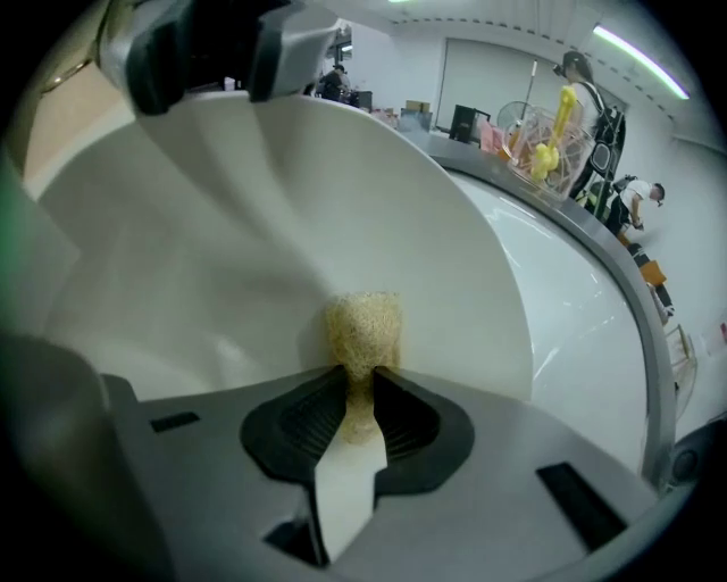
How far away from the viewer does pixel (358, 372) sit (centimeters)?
10.0
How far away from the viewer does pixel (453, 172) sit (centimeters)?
15.7
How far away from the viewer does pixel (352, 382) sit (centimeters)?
10.0
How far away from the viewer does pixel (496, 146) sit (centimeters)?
111.7
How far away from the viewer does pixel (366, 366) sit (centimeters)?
10.0
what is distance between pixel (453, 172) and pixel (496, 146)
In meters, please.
1.935
